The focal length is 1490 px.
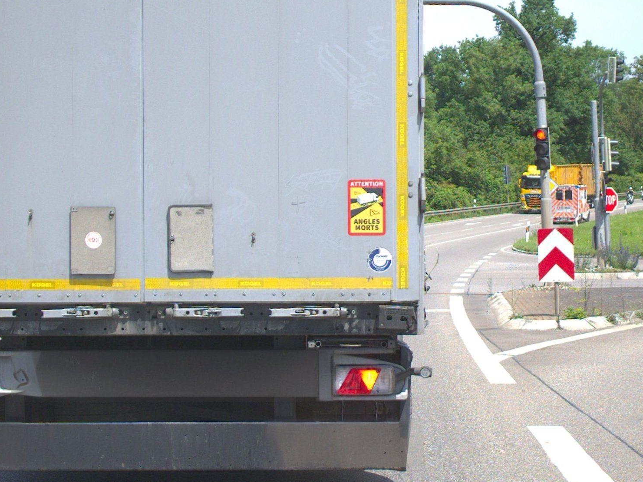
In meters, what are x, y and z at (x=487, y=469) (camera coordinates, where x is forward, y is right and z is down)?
(9.17, 1.03, 1.40)

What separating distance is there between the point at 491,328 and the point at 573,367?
5.20 meters

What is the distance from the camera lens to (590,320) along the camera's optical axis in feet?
66.8

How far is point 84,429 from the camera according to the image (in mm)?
7768

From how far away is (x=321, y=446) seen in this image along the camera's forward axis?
22.1 ft

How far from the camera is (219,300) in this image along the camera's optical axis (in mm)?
6825

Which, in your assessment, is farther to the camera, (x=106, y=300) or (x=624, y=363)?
(x=624, y=363)

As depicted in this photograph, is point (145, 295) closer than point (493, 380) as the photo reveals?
Yes

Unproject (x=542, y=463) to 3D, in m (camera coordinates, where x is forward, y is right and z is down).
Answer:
(9.29, 1.38, 1.38)

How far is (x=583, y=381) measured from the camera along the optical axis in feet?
46.4

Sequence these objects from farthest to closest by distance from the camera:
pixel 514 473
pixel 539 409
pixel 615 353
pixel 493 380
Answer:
1. pixel 615 353
2. pixel 493 380
3. pixel 539 409
4. pixel 514 473

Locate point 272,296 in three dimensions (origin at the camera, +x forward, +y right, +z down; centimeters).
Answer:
(667, -22, 25)

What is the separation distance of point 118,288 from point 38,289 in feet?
1.20

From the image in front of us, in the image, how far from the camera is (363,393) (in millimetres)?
6796

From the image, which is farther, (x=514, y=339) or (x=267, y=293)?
(x=514, y=339)

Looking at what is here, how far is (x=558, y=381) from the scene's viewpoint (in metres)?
14.1

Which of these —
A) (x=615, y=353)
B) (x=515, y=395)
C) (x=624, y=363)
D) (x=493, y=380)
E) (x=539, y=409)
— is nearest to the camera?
(x=539, y=409)

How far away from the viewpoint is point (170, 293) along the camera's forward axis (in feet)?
21.8

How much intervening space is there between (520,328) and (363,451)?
46.0 ft

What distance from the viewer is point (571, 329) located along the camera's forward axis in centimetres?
2023

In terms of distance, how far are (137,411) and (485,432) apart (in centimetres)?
365

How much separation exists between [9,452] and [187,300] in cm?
107

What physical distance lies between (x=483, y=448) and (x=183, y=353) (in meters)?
2.37
